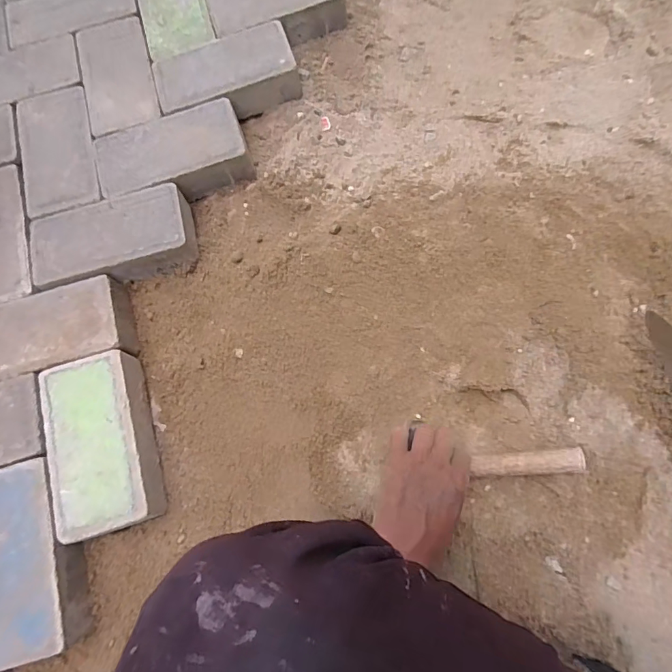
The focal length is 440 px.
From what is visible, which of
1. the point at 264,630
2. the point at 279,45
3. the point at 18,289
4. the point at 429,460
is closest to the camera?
the point at 264,630

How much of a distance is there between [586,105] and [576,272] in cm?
28.0

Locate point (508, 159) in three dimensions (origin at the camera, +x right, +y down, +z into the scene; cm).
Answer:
(25.5, -26.1, 65.3)

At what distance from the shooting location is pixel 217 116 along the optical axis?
24.66 inches

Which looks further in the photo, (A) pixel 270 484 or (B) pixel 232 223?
(B) pixel 232 223

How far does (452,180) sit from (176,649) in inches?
25.03

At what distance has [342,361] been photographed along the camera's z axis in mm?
584

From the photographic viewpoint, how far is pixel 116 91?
0.66 meters

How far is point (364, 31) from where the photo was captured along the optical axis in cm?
72.8

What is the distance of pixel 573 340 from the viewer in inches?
21.97

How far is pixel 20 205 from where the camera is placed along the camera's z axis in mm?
616

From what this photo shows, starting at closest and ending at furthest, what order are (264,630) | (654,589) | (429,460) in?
(264,630)
(429,460)
(654,589)

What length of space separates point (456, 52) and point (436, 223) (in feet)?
1.05

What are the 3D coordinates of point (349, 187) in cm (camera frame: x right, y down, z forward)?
(2.1, -22.1, 65.5)

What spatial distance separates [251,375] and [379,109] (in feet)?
1.50

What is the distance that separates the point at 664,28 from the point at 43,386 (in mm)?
1055

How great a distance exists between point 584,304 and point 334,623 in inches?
21.66

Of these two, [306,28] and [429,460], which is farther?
[306,28]

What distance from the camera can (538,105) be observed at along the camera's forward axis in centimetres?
67.3

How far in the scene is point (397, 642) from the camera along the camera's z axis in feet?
0.56

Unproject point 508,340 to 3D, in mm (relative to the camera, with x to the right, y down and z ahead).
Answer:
(223, 6, 571)

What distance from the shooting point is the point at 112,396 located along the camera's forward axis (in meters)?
0.54

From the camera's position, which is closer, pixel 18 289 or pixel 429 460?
pixel 429 460
